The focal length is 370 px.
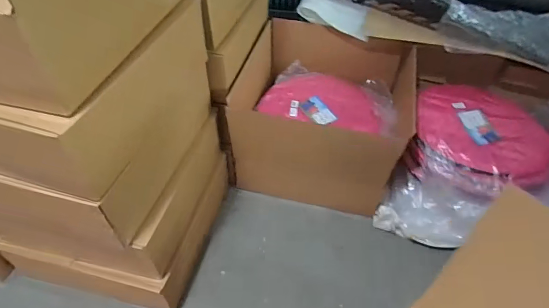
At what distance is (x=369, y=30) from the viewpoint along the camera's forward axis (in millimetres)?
1643

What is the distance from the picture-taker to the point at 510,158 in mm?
1389

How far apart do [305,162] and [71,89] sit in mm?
996

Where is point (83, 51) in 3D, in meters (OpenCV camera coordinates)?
(-0.373, -0.201, 0.717)

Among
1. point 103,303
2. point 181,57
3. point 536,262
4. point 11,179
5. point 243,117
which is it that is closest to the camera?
point 536,262

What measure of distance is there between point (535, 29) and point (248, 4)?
1215mm

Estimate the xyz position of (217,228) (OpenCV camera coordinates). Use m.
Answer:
(-0.235, 0.306, 1.517)

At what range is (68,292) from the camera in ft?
4.33

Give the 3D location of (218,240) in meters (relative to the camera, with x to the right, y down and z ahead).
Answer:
(-0.229, 0.351, 1.492)

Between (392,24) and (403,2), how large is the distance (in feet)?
0.34

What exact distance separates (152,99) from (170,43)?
16.9 centimetres

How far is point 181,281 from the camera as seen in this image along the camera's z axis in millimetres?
1321

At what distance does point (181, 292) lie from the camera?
133.2cm

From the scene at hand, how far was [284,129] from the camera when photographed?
155.8 centimetres

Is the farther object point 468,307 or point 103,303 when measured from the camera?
point 103,303

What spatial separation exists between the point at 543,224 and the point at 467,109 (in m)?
1.13

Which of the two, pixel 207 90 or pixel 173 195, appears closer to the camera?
pixel 173 195

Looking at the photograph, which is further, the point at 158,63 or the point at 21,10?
the point at 158,63

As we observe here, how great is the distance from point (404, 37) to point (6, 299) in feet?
6.11

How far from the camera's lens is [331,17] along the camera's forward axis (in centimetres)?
165.6

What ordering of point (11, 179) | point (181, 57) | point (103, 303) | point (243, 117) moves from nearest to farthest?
point (11, 179) → point (181, 57) → point (103, 303) → point (243, 117)

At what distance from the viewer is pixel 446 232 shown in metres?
1.41

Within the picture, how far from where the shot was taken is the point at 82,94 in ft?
2.44
